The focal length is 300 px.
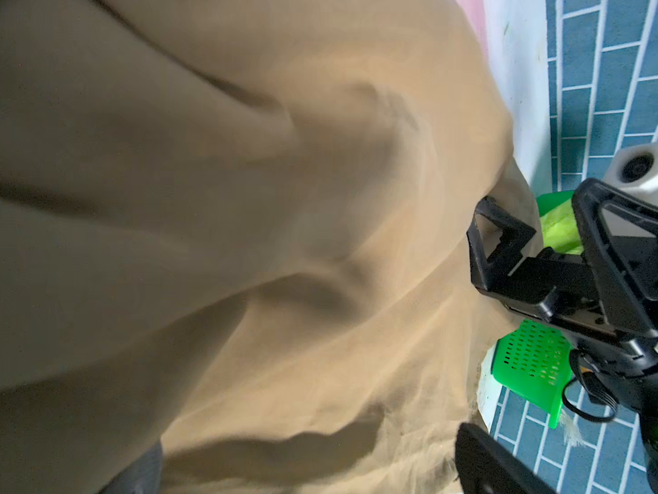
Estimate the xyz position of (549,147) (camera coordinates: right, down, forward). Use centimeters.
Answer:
(38.6, -16.1, 57.1)

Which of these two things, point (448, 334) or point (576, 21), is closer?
point (448, 334)

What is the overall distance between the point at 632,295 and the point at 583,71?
441 mm

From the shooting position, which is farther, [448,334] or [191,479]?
[448,334]

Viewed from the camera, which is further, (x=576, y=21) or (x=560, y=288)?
(x=576, y=21)

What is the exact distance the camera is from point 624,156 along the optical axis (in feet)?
0.76

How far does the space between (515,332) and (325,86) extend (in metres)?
0.54

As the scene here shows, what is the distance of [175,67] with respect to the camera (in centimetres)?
7.7

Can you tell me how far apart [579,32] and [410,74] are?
17.40 inches

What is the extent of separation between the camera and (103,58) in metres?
0.07

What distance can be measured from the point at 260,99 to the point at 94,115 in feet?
0.15

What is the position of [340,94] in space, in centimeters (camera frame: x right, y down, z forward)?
(0.4, -5.2, 11.4)

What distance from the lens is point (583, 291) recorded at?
0.691 feet

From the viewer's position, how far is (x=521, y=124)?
398 millimetres

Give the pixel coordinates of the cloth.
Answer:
(260, 249)

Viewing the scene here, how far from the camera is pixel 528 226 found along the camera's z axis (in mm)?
260

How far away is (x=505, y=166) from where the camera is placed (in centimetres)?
25.0

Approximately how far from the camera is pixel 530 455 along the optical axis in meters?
0.68
